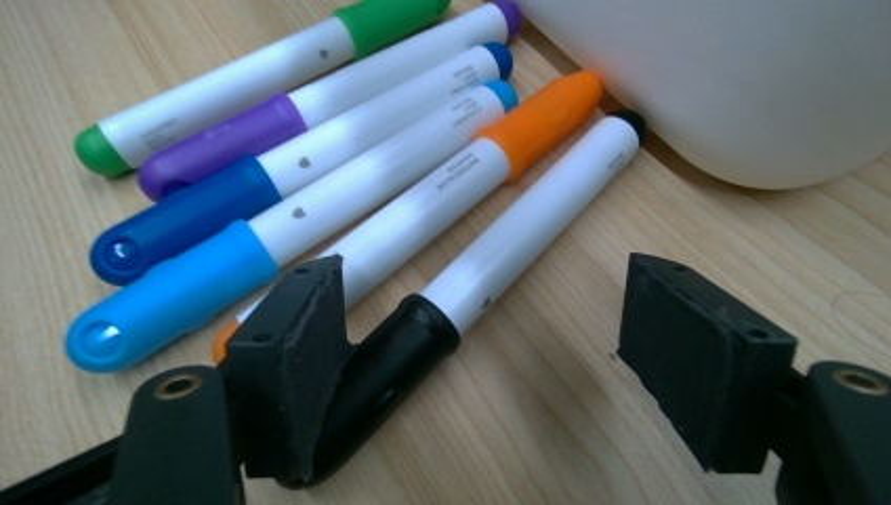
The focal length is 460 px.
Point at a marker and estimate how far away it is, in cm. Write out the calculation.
Location: (242, 190)
Edge pixels: (93, 268), (505, 48)
Size in pixels = sqrt((505 - 93)^2 + (268 - 48)^2) = 467 px
Actual size ≈ 13.3 cm
Distance from the camera = focal length * actual size / size in pixels = 460 * 13.3 / 467 = 13.1 cm
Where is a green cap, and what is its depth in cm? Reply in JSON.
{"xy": [99, 158], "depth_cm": 12.9}
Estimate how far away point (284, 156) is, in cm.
12.5
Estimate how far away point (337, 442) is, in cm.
8.1
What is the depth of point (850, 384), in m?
0.060
